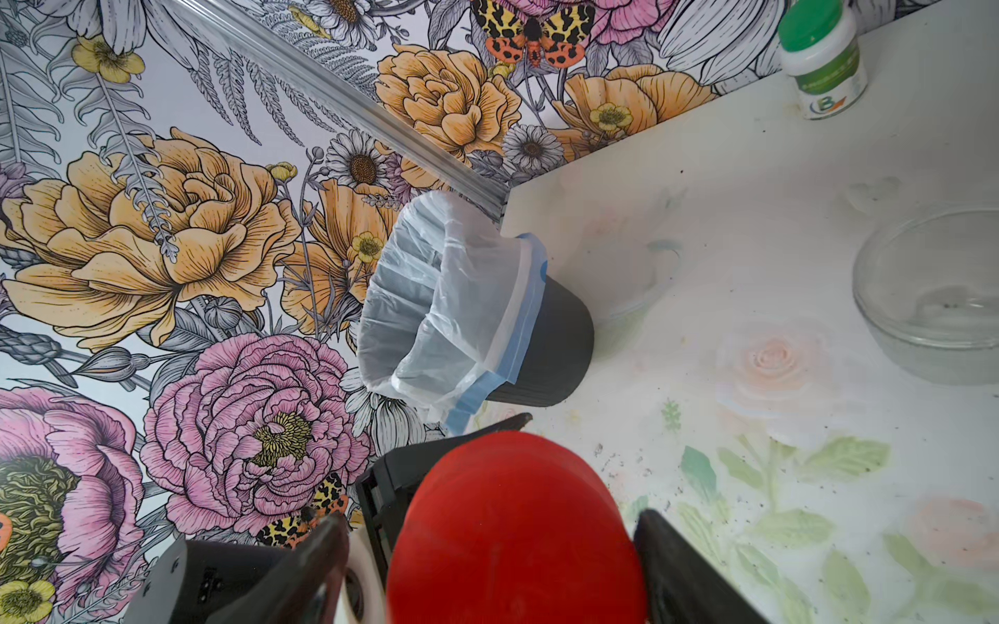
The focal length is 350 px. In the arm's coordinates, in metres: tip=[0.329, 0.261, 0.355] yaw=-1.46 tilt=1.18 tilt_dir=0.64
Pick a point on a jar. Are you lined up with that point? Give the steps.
Jar: pixel (817, 31)
Where the gripper would land if lowered straight down: (492, 525)
Error right in the picture ≈ 0.129 m
Error up in the picture ≈ 0.345 m
Picture right, in the arm's axes = (cos(yaw), sin(yaw)) = (cos(-1.46), sin(-1.46)) = (0.111, -0.994)
Picture up, in the arm's axes = (-sin(yaw), cos(yaw)) = (0.994, 0.111)
Move = error right · picture right + error up · picture up = 0.129 · (0.111, -0.994) + 0.345 · (0.994, 0.111) = (0.357, -0.090) m
New position = tip + move = (0.329, 0.261) + (0.357, -0.090) = (0.686, 0.171) m
Distance to move = √(0.357² + (-0.090)²) = 0.368 m
Lined up (within 0.02 m)? 0.368 ≥ 0.02, so no
